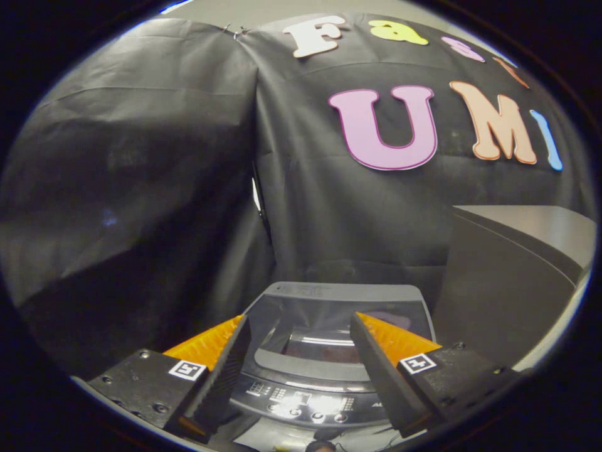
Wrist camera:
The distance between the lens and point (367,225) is 30 cm.
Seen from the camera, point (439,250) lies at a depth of 27 cm.
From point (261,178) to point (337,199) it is 13 cm.
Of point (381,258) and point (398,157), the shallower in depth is point (398,157).
